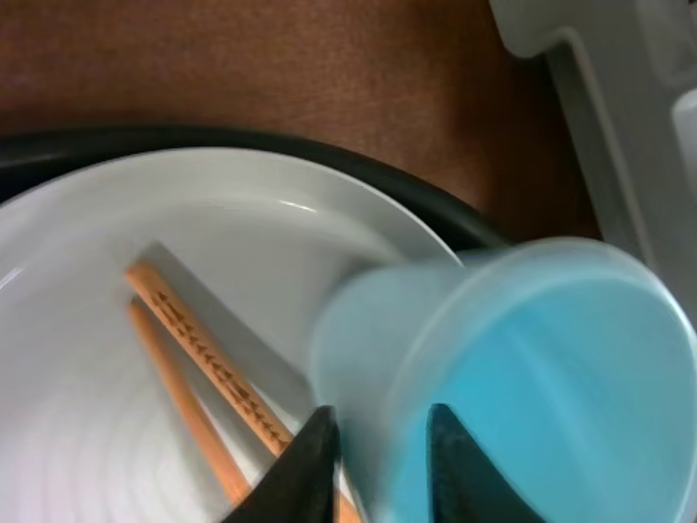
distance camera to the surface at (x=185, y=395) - 0.149 m
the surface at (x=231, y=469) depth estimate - 0.149 m
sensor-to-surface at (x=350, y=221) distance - 0.160 m
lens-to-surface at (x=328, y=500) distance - 0.078 m
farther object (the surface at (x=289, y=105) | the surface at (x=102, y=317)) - the surface at (x=289, y=105)
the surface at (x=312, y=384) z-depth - 0.160 m
